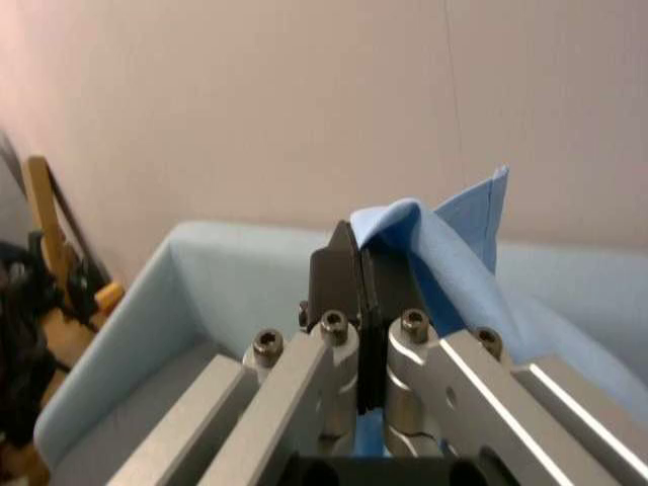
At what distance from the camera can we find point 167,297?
1.371 m

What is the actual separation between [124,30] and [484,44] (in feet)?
4.178

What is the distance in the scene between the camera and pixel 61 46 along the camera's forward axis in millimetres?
1603

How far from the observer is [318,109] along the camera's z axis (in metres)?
0.783

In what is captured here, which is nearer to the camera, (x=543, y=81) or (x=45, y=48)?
(x=543, y=81)

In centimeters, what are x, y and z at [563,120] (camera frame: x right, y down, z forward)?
(36.2, -13.9, 48.6)

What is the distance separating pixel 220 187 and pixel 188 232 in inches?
7.91

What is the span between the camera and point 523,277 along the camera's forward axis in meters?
0.491

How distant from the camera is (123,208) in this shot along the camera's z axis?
6.544 ft

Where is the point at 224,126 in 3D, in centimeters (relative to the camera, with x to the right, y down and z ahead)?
(-30.9, -28.4, 104.7)

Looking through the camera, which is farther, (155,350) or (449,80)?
(155,350)

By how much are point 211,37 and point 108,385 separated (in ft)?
3.212

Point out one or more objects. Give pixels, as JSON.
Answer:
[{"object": "blue garment", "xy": [456, 254]}]

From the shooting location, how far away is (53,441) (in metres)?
1.050

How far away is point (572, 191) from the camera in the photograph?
20.09 inches

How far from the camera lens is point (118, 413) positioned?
1.141 metres

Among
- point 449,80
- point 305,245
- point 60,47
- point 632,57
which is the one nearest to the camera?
point 632,57

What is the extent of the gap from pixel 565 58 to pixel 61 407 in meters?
1.487
